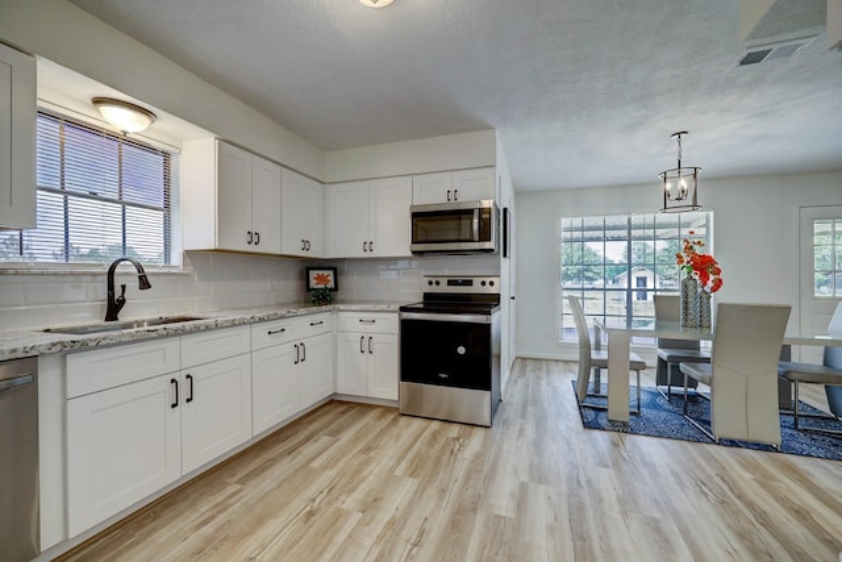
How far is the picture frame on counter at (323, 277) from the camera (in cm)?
361.1
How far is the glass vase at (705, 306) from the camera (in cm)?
283.6
